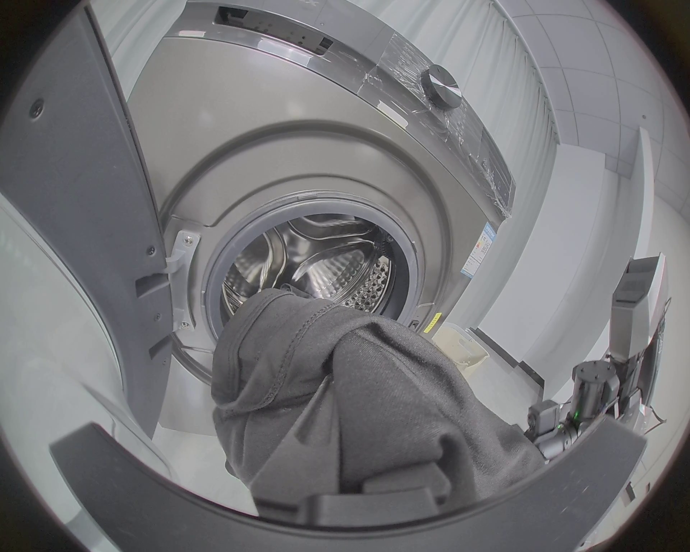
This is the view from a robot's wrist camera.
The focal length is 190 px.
The surface at (x=255, y=128) further away than the surface at (x=457, y=354)? Yes or no?
no
Measure the surface at (x=382, y=360) to the surface at (x=410, y=290), straight line. No need to be exact.
24 centimetres
Which one's further back, the surface at (x=382, y=360) or the surface at (x=491, y=362)?
the surface at (x=491, y=362)
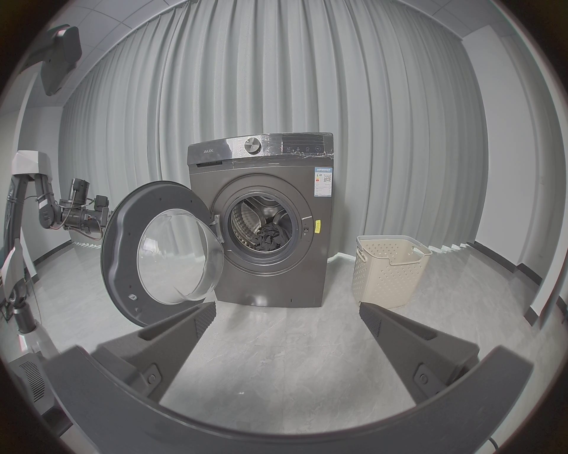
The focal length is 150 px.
The surface at (x=327, y=316) further away than the surface at (x=348, y=128)? Yes or no?
no
Measure the surface at (x=375, y=166) to the surface at (x=354, y=203), straight line. No need to be exact.
33 centimetres
Which one's further back, the surface at (x=375, y=166) or the surface at (x=249, y=233)?
the surface at (x=375, y=166)
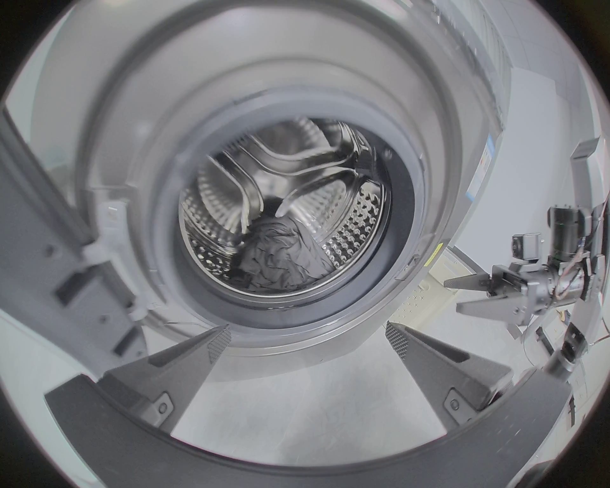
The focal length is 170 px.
The surface at (x=268, y=264) further away than the surface at (x=168, y=140)? Yes or no?
yes
Measure the surface at (x=425, y=141) to the surface at (x=325, y=295), straight line. No need to be exact.
29 centimetres
Which one's further back, the surface at (x=446, y=193) or the surface at (x=325, y=295)?
the surface at (x=325, y=295)
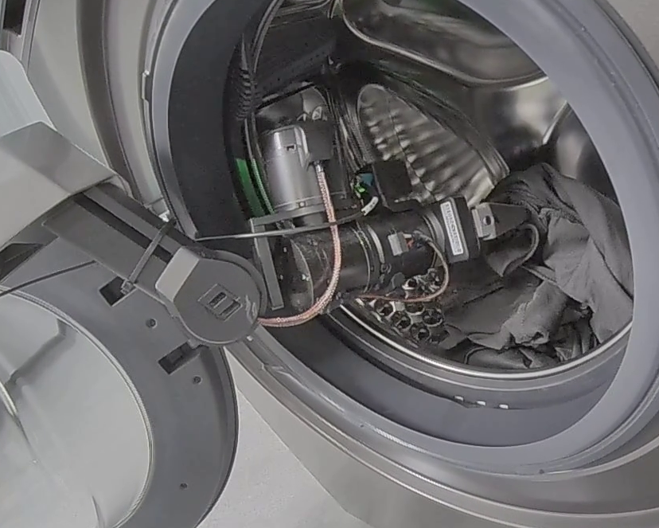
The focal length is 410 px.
The surface at (x=310, y=403) further away than the surface at (x=454, y=178)? Yes or no?
no
Measure the surface at (x=552, y=475) to the surface at (x=60, y=220), straight line. No need to be exact.
32 centimetres
Which one's further back, the surface at (x=336, y=406) or the surface at (x=183, y=67)?
the surface at (x=336, y=406)
